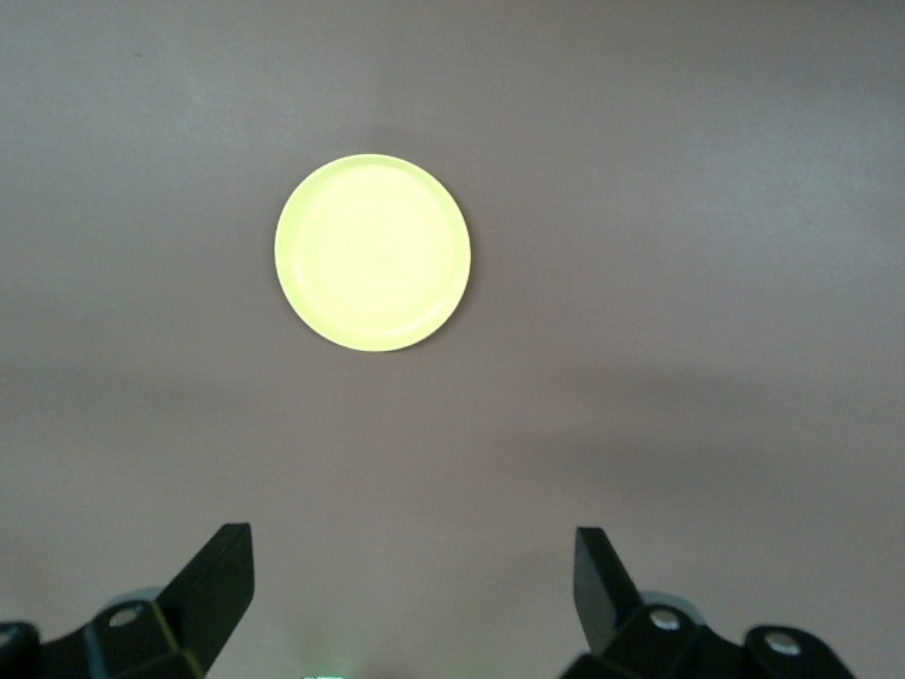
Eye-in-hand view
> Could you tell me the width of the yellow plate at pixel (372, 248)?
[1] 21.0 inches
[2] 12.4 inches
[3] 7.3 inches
[3] 7.3 inches
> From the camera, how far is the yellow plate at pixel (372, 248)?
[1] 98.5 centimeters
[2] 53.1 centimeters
[2] 53.1 centimeters
